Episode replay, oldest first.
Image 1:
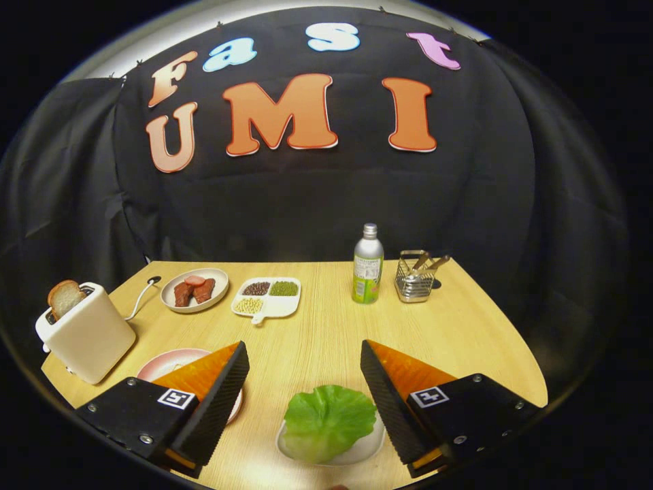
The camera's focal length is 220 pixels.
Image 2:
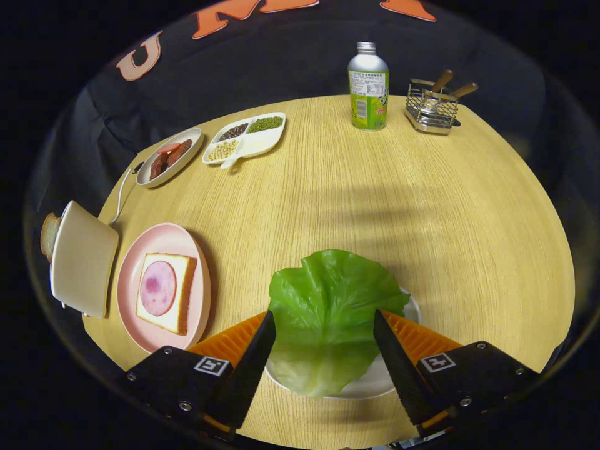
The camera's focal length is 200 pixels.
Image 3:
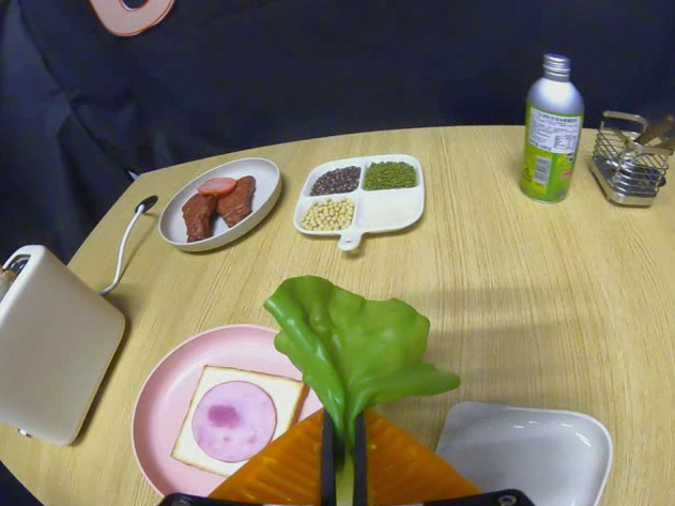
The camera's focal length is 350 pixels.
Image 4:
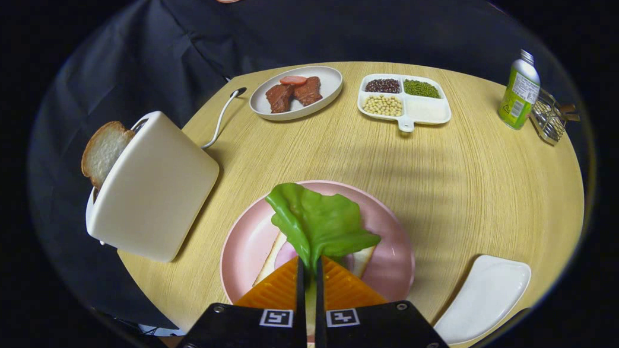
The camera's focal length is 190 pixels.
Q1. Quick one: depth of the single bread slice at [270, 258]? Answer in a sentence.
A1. I'd say 19.0 centimeters.

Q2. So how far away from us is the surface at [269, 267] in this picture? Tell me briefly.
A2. 18.3 centimeters from the camera.

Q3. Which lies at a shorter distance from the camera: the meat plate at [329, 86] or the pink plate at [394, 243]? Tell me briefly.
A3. The pink plate.

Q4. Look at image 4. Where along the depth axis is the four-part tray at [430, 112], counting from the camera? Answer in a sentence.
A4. I'd estimate 25.8 centimeters.

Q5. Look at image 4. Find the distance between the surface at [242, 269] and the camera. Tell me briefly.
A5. Looks like 19.3 centimeters.

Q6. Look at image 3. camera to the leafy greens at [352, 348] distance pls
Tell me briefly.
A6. Looks like 15.4 centimeters.

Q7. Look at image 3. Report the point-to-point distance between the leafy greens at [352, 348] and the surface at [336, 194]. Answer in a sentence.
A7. My estimate is 33.1 centimeters.

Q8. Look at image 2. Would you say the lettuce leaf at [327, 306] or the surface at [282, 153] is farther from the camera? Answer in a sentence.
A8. I think the surface at [282, 153].

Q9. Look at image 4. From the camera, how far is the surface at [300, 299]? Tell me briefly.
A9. Estimated at 8.2 centimeters.

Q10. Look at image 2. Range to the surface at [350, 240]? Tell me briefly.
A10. About 21.4 centimeters.

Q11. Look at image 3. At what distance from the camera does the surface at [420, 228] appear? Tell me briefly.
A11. Maybe 39.0 centimeters.

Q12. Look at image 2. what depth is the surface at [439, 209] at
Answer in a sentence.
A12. It's roughly 20.7 centimeters from the lens.

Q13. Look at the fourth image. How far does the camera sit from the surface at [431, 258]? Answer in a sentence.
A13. It's 16.1 centimeters away.

